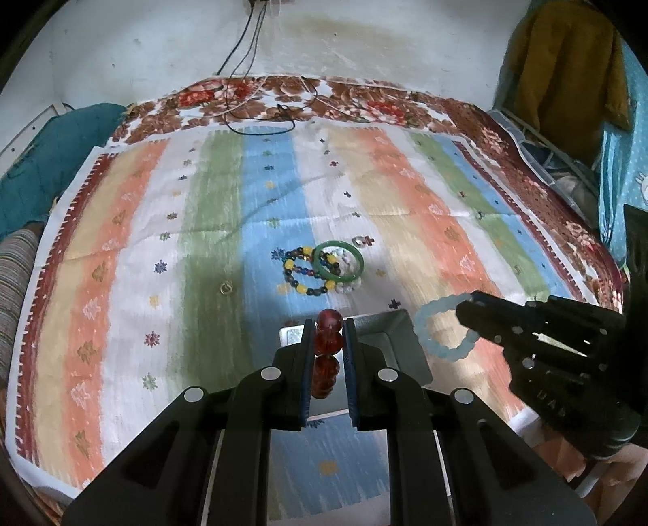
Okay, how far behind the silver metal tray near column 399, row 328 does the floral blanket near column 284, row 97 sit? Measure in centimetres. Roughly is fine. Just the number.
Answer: 43
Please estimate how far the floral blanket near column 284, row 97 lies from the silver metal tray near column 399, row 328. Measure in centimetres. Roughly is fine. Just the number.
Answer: 82
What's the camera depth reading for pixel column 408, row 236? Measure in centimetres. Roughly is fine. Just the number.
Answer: 42
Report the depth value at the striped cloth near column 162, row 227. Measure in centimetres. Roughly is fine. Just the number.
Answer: 36
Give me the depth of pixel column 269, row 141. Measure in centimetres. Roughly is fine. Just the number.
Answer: 55
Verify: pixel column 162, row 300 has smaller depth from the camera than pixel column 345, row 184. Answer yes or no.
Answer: Yes
